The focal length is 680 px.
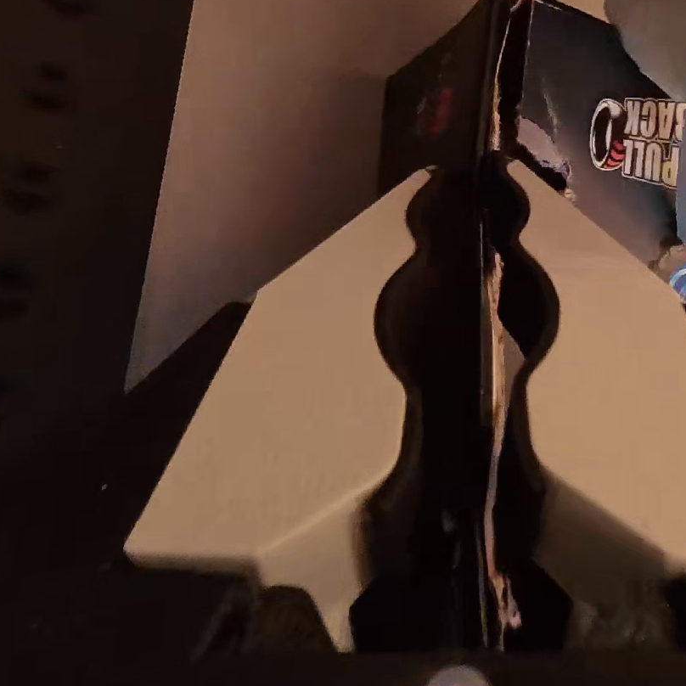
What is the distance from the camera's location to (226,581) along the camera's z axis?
0.069 meters

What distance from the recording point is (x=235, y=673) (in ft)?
0.191

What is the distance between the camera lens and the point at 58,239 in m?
0.155

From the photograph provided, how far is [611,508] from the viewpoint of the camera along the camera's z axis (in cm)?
6.7

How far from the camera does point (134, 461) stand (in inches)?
3.15

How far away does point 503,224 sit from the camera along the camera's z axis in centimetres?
11.8

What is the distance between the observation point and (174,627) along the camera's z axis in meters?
0.066

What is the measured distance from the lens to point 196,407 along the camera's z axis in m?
0.085
